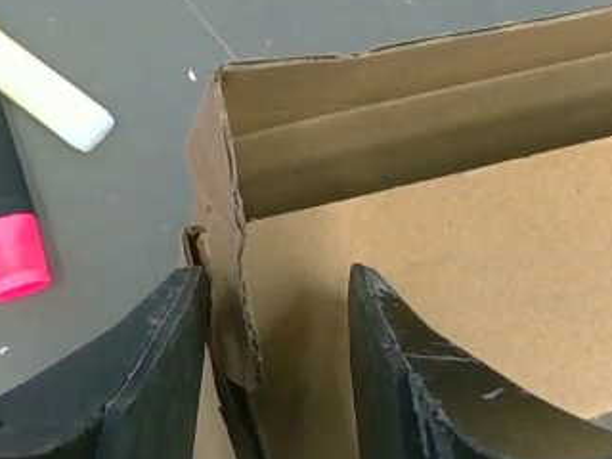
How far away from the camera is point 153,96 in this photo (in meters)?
0.367

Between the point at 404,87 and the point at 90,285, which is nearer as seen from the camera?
the point at 404,87

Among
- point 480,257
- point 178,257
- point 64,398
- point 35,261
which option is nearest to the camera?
point 64,398

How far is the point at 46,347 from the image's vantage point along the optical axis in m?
0.316

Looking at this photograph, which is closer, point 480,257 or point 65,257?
point 480,257

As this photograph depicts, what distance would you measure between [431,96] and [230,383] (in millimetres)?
92

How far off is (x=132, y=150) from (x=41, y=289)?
79mm

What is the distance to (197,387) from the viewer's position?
0.453ft

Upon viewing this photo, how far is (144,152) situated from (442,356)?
278mm

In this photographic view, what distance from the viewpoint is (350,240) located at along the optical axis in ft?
0.575

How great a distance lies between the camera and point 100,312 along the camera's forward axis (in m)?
0.325

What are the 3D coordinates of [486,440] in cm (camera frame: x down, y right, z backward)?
(1.9, 1.6, -7.0)

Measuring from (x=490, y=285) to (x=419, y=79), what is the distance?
0.175ft

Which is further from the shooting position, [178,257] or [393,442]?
[178,257]

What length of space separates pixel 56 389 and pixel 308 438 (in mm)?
77

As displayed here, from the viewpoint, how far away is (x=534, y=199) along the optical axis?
0.617 ft

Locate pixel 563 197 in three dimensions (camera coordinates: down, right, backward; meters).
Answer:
(-0.008, 0.064, -0.189)

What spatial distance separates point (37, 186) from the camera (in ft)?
1.117

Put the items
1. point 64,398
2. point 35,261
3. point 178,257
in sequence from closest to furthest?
point 64,398
point 35,261
point 178,257

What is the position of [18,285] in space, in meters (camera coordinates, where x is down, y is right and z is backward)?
(0.024, -0.121, -0.308)

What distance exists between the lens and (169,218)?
346 millimetres

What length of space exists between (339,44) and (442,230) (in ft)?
0.785

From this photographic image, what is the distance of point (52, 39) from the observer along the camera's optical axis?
14.53 inches
